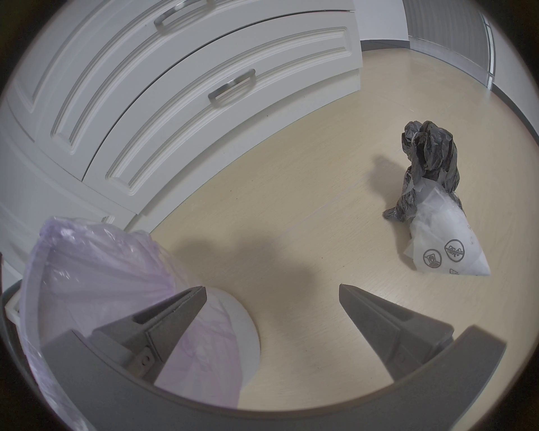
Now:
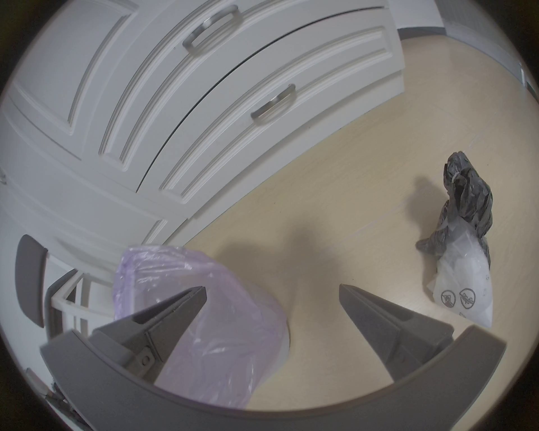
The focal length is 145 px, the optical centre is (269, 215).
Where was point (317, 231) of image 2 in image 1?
[277, 213]
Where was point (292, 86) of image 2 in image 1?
[252, 71]
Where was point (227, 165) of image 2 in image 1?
[180, 149]
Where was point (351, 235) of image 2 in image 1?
[314, 213]
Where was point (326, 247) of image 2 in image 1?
[289, 227]
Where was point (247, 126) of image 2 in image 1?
[204, 108]
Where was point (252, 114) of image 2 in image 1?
[209, 95]
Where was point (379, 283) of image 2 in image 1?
[351, 257]
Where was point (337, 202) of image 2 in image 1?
[296, 182]
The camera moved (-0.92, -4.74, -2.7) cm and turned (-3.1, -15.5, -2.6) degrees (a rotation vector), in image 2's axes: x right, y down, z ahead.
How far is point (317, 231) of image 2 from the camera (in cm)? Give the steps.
Same point in image 1: (277, 213)
Lens distortion: small
Without the rotation = (277, 213) rotated by (3.1, 15.5, 2.6) degrees = (318, 206)
Disparity in y = 206 - 231 = -25 px
Pixels from centre = 206 - 215 = -9 px
Depth = (focal length * move down - pixels from centre * move ahead) / disparity = (145 * (-4.74) - (-9) * (-2.7)) / (-25) = (-687.3 - 24.3) / (-25) = -711.6 / (-25) = 28.5 cm
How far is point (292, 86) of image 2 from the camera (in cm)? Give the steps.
Same point in image 1: (252, 71)
Lens distortion: too large to triangulate
Estimated depth: about 22.3 cm
